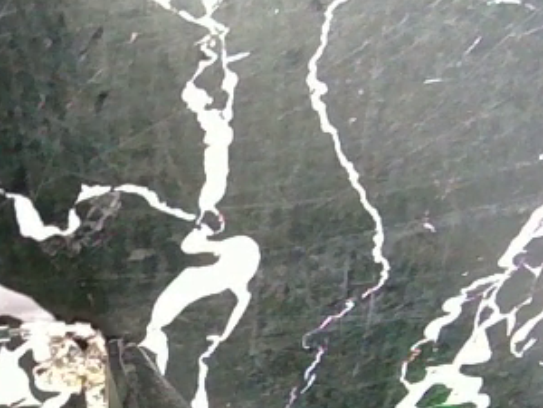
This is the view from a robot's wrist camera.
Query: Which of these two is further from the camera: point (24, 345), point (482, 356)?
Result: point (482, 356)
Query: For this photo, is point (438, 289) or point (228, 283) closer to the camera?
Result: point (228, 283)
Query: For this image, determine the depth of point (87, 254). A rough figure will do.
Result: approx. 138 mm
Query: what is distance of point (301, 86) to the camera
A rough figure will do.
Result: approx. 131 mm
Query: Camera distance of point (109, 385)? A rough figure will do.
Result: approx. 152 mm
Query: What is the distance between point (24, 345) and point (87, 254), measured point to point? A rough figure will do.
Result: approx. 26 mm
